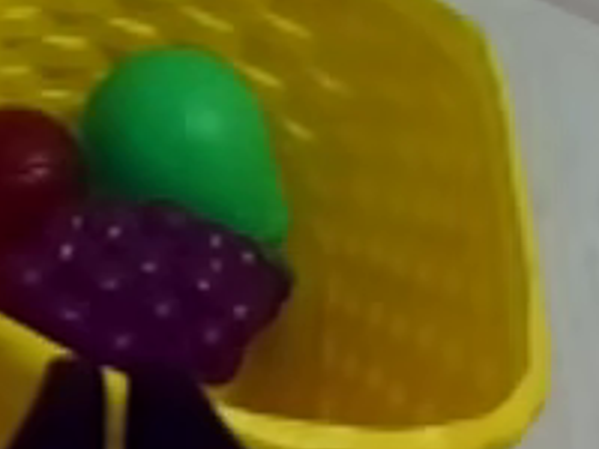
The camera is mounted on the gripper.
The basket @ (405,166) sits 38 centimeters from the camera.
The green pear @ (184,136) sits 37 centimeters from the camera.
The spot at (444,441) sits 23 centimeters from the camera.
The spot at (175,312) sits 31 centimeters from the camera.
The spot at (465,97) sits 36 centimeters from the camera.
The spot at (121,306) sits 30 centimeters from the camera.
